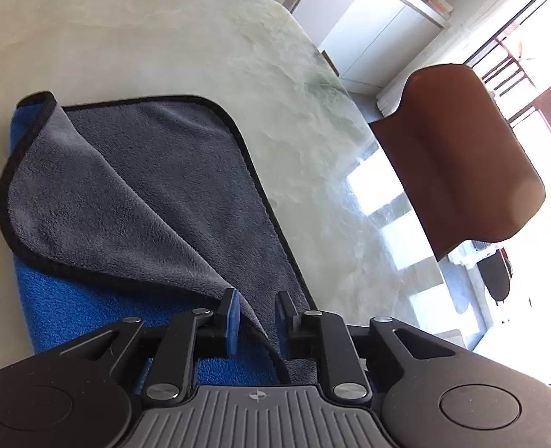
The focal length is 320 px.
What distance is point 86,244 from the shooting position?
0.173 m

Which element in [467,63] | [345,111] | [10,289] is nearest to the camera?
[10,289]

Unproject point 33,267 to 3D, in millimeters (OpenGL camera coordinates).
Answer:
(-143, -26, -149)

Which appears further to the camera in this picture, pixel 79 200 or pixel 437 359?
pixel 79 200

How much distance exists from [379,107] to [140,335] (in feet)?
7.921

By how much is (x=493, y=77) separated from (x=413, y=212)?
1.993m

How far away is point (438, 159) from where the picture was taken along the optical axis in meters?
0.710

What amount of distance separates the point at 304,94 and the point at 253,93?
8.2 cm

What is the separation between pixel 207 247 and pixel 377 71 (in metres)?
2.102

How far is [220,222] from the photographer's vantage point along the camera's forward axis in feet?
0.793

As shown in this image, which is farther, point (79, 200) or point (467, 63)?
point (467, 63)

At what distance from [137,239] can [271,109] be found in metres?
0.220

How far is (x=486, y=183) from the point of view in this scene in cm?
62.1

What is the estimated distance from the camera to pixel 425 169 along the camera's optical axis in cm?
74.4

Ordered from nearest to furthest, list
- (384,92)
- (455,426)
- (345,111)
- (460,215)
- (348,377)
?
(455,426)
(348,377)
(345,111)
(460,215)
(384,92)

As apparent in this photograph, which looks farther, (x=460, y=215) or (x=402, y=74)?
(x=402, y=74)

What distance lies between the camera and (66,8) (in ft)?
0.856

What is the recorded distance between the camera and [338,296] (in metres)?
0.277

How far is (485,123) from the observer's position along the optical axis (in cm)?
61.9

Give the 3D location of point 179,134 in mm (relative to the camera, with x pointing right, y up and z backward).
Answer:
(-82, 77, -258)

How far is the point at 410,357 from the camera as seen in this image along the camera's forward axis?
69mm

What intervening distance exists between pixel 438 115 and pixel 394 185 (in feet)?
1.394

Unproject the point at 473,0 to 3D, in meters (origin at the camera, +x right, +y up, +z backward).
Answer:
(1.261, 1.370, -1.322)
